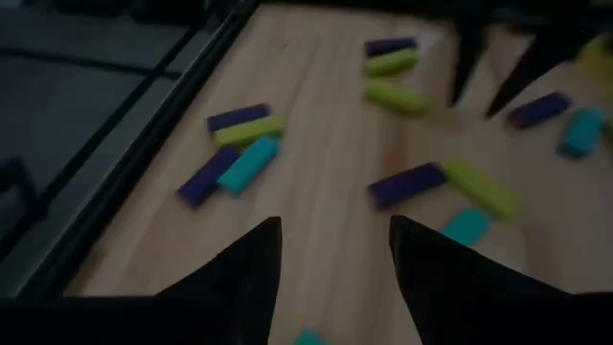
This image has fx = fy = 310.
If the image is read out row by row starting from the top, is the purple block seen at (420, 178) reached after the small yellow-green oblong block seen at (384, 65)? yes
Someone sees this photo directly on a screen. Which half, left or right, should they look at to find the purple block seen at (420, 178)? right
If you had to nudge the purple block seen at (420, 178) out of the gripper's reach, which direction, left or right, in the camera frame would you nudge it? right
